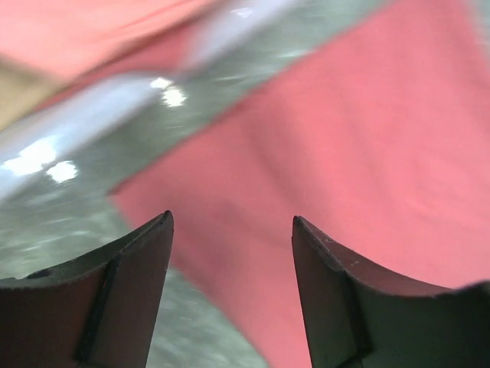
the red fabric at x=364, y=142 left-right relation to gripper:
right
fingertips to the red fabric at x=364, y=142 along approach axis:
4.9 in
